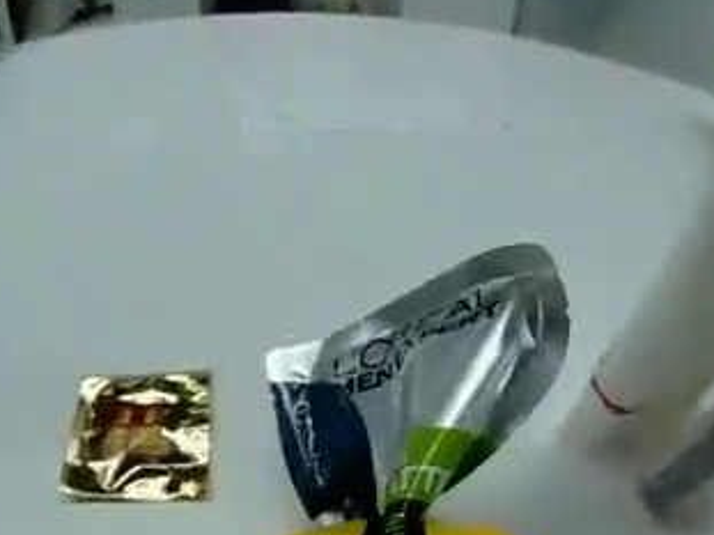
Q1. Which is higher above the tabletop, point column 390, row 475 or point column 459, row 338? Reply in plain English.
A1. It's point column 459, row 338.

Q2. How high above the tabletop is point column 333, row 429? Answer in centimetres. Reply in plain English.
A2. Its height is 6.7 cm.

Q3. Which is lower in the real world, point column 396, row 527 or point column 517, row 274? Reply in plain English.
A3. Point column 396, row 527 is lower.

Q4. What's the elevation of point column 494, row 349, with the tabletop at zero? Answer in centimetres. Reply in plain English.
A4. It's 9.0 cm up.

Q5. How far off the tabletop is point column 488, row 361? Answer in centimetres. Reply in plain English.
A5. Its height is 8.8 cm.

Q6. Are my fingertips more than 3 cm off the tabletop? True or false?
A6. True

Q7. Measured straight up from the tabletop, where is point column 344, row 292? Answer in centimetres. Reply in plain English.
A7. It's 0.0 cm up.

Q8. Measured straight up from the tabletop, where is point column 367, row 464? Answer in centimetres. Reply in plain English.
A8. Its height is 6.6 cm.

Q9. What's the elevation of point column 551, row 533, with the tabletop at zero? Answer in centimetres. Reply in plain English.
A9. It's 0.0 cm up.

